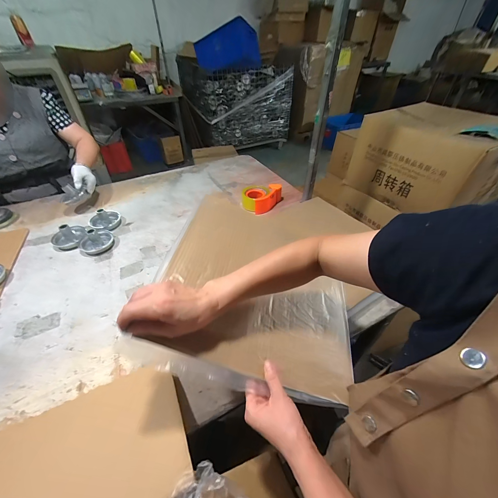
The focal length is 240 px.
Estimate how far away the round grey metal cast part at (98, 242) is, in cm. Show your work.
Edge pixels: (80, 242), (114, 242)
Actual size ≈ 10.3 cm
Apparent size = 114 - 80 = 34 px
Distance from the camera = focal length * actual size / apparent size = 240 * 10.3 / 34 = 72.7 cm
